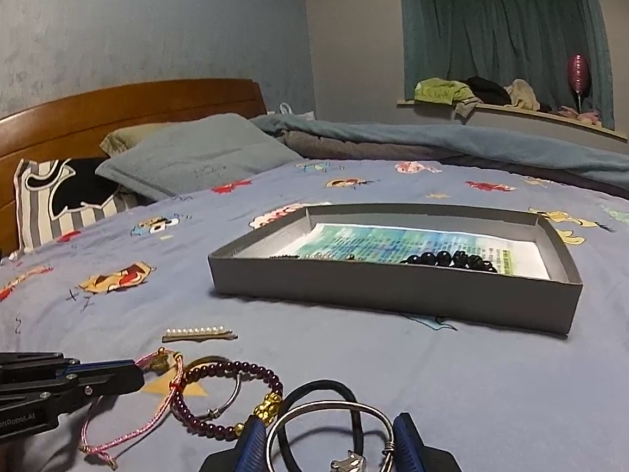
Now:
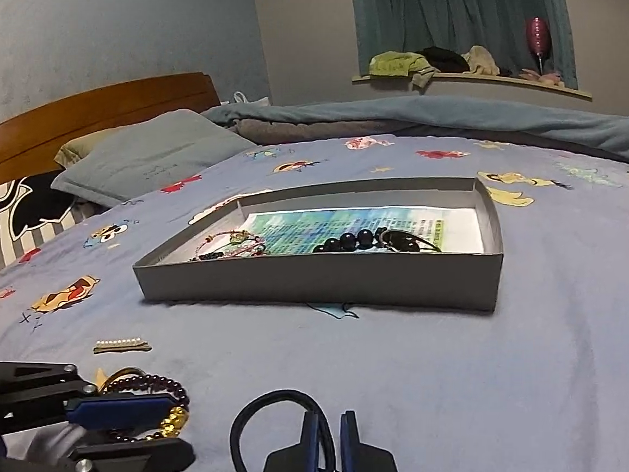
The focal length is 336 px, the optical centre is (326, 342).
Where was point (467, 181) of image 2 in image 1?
[528, 216]
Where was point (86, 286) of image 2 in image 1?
[140, 273]
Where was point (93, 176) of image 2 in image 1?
[141, 167]
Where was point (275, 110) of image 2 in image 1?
[324, 125]
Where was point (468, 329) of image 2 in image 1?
[550, 349]
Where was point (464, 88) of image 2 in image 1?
[505, 121]
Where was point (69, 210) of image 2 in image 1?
[112, 198]
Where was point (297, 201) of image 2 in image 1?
[367, 216]
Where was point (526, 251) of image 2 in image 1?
[585, 286]
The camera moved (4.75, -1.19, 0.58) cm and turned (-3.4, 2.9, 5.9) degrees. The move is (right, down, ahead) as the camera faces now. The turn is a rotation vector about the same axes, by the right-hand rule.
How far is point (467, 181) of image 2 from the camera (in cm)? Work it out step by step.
Match in image 1: (528, 216)
Lens distortion: too large to triangulate
Depth ≈ 29.1 cm
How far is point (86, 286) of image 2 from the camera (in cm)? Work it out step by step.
Match in image 1: (140, 273)
Lens distortion: too large to triangulate
Depth ≈ 34.6 cm
